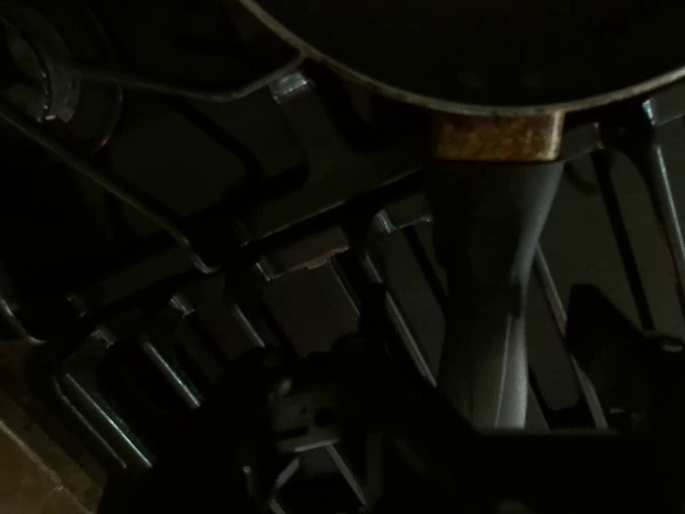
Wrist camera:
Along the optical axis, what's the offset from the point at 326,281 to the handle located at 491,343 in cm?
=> -9.3 cm
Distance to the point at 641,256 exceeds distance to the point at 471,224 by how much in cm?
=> 14.4 cm
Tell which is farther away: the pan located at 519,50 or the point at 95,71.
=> The point at 95,71
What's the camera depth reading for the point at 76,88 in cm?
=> 24.4 cm
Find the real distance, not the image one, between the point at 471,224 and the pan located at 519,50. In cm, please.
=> 5.4 cm
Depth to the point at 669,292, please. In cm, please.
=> 31.0 cm
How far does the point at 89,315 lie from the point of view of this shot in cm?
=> 28.0 cm
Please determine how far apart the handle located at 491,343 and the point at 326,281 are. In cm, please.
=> 10.9 cm
